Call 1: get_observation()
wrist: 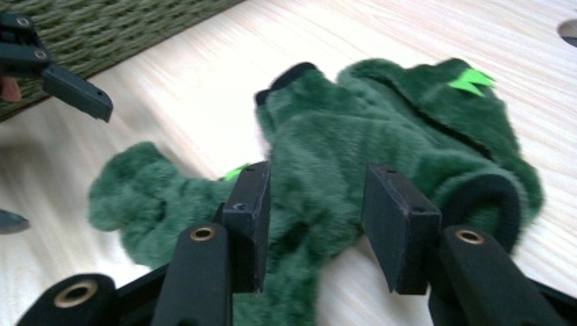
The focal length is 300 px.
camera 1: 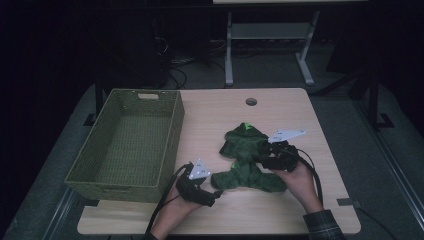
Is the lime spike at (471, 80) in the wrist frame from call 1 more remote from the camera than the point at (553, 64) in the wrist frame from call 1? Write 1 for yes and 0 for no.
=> 0
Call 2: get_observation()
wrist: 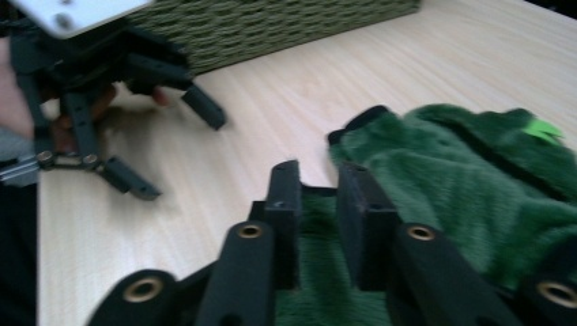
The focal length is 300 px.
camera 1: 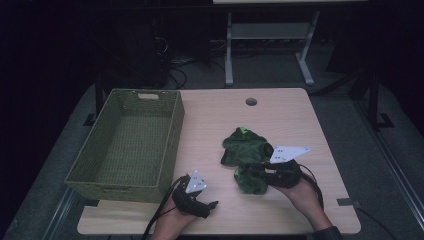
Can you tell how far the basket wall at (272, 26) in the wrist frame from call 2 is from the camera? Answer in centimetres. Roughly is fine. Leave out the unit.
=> 32
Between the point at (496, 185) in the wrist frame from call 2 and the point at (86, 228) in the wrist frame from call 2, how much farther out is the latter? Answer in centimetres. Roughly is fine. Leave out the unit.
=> 4
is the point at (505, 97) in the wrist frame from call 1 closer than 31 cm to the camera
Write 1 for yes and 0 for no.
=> 1
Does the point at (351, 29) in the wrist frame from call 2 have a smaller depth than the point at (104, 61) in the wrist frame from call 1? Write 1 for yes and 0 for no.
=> 0
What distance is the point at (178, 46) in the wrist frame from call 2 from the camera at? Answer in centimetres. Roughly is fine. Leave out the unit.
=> 24
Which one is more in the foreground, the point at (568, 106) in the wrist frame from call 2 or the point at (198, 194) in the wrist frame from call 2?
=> point at (198, 194) in the wrist frame from call 2
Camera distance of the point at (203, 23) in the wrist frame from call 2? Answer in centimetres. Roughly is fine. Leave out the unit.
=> 28
